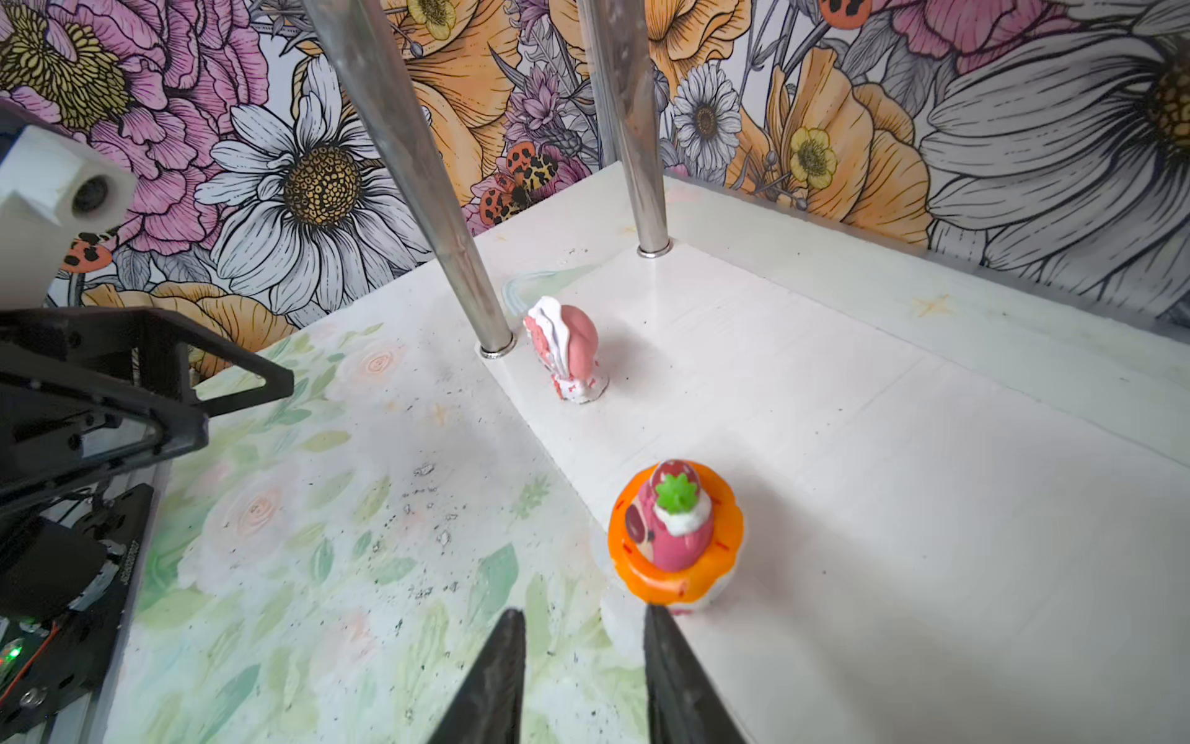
Can the hand, opened 0.07 m, get around the pink pig near (564,334)?
a) No
b) Yes
-> b)
Need to know the nearer one: the metal leg near (353,29) or the orange-rimmed toy.
a) the orange-rimmed toy
b) the metal leg
-> a)
How long is the pink pig near (564,334) physically?
a) 0.021 m
b) 0.067 m
c) 0.038 m
d) 0.118 m
-> b)
